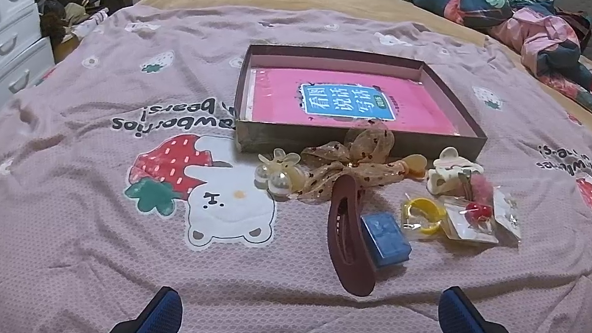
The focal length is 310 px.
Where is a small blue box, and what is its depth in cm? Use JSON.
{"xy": [388, 247], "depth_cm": 23.1}
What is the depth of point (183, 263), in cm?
22.6
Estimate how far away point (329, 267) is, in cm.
23.9
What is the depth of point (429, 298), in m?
0.223
